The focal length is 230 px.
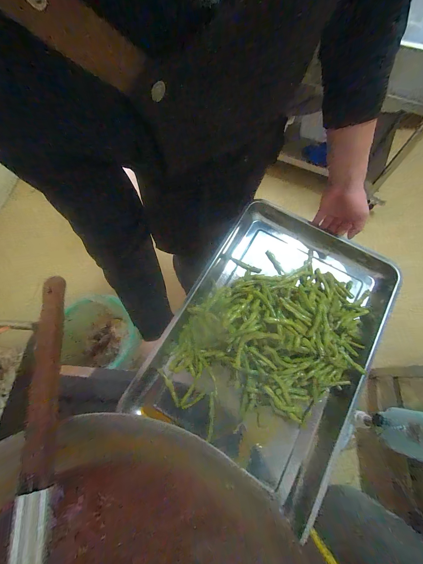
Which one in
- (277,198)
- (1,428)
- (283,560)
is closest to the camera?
(283,560)

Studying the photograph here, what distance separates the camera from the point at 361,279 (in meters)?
0.54

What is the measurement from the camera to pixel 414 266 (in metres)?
0.82

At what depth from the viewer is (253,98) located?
442 mm

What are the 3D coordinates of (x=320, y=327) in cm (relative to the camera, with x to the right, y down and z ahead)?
(19.9, 8.3, 41.6)

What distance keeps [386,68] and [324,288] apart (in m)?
0.38

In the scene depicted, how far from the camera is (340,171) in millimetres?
438

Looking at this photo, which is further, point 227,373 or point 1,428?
point 1,428

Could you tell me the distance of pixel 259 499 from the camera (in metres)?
0.40

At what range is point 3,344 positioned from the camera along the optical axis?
83.5 cm

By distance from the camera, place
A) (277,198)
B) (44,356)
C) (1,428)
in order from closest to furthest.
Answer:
(277,198), (1,428), (44,356)

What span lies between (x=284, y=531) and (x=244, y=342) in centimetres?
30.4

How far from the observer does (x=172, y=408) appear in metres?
0.46

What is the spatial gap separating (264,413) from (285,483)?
0.11 metres

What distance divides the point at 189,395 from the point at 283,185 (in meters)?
0.50

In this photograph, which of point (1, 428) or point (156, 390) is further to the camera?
point (1, 428)

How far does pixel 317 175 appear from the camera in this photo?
468mm

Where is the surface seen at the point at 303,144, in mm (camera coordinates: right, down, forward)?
(182, -271, 446)

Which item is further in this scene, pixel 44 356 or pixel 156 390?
pixel 44 356

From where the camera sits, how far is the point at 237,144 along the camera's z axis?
49.6 cm

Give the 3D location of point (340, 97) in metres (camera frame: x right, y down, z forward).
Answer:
(0.213, -0.306, 0.376)

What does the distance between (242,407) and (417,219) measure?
0.96 meters

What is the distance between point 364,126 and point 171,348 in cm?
54.6
